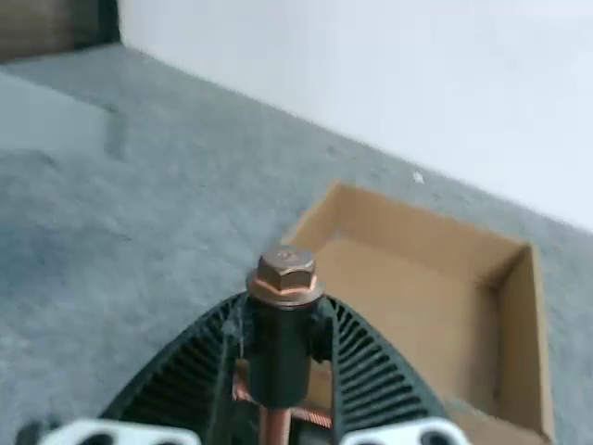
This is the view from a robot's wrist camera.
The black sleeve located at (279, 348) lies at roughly 0.114 meters from the camera.
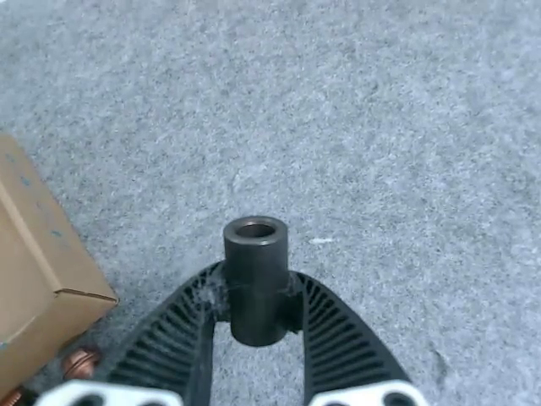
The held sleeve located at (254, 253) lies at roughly 0.105 meters from the camera.
